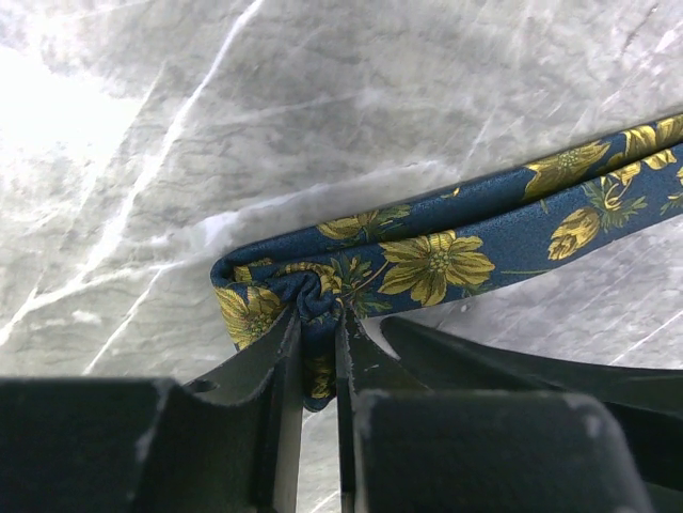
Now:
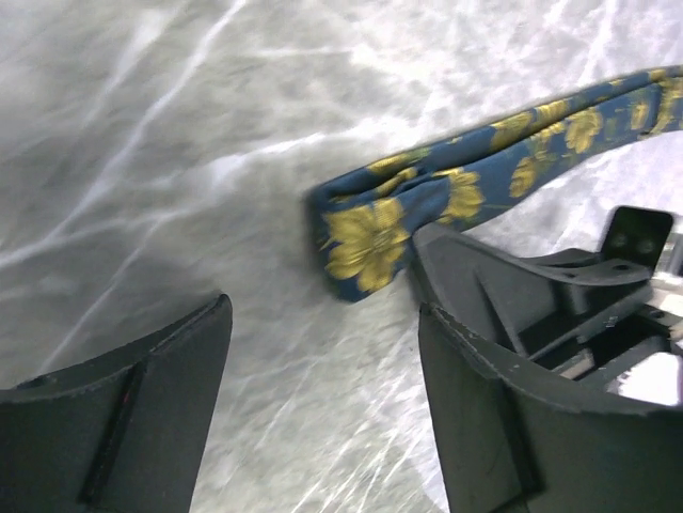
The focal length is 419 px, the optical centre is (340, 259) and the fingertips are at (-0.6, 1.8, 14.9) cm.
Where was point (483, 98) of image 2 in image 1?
[578, 115]
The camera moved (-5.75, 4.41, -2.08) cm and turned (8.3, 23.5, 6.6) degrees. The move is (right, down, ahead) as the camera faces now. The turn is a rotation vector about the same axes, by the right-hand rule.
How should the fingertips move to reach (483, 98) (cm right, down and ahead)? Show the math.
Match in image 1: (578, 115)
Lens distortion: small
Corrected for the turn = (578, 115) rotated by (-8.3, -23.5, -6.6) degrees = (369, 180)
Parallax in x = 369 - 483 = -114 px
Pixels from centre = 369 - 340 = 29 px
Depth = (focal length × move right - pixels from centre × move ahead) / parallax = (419 × (-5.75) - 29 × (-2.08)) / (-114) = (-2409.25 - (-60.32)) / (-114) = -2348.93 / (-114) = 20.6 cm
Right of the camera = (x - centre x) × depth / focal length = (483 - 340) × 20.6 / 419 = 7.0 cm
Down from the camera = (y - centre y) × depth / focal length = (98 - 259) × 20.6 / 419 = -7.9 cm
From the fingertips = (right, down, depth) - fingertips = (7.0, -7.9, 20.6) - (-0.6, 1.8, 14.9) = (7.6, -9.7, 5.7) cm
Between the fingers? no
